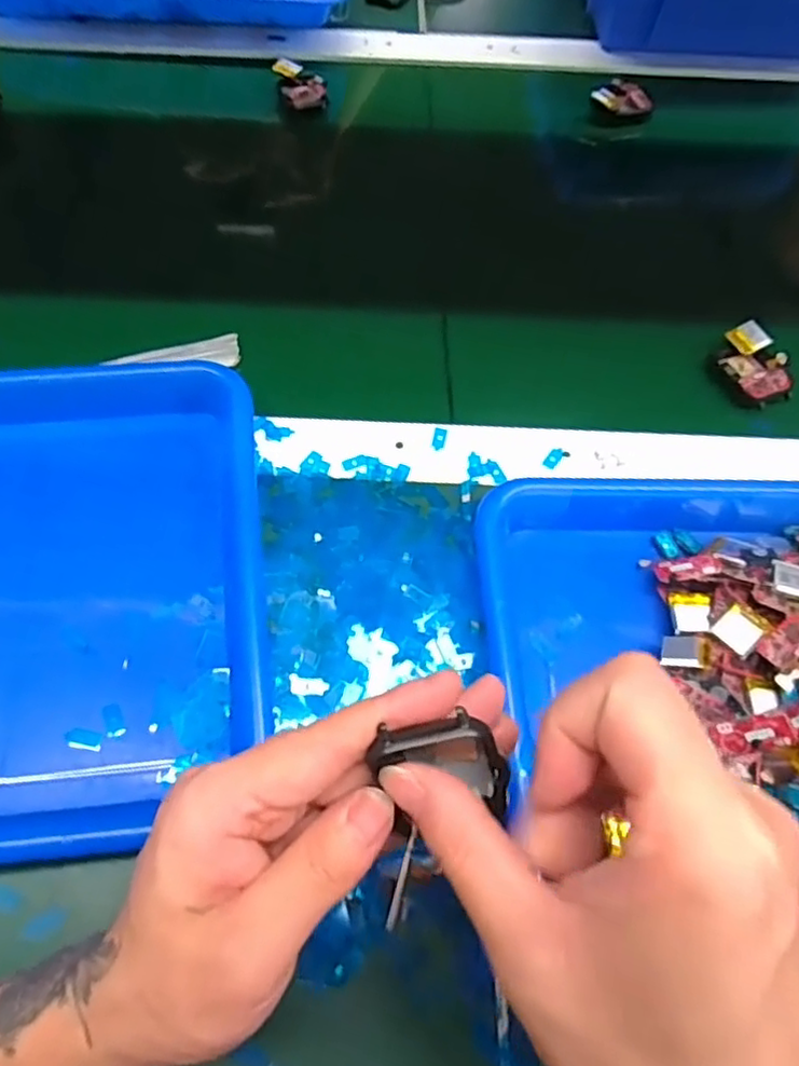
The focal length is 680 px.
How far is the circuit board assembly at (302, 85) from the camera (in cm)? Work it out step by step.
Opposite edges: (276, 86), (327, 86)
Real size ≈ 4.2 cm
Size in pixels = 327 - 276 = 51 px
Distance from the camera = focal length * real size / size in pixels = 680 * 4.2 / 51 = 56.0 cm
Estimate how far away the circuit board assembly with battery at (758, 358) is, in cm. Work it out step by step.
Opposite edges: (734, 326), (780, 401)
Real size ≈ 5.6 cm
Size in pixels = sqrt((780 - 734)^2 + (401 - 326)^2) = 88 px
Distance from the camera = focal length * real size / size in pixels = 680 * 5.6 / 88 = 43.3 cm
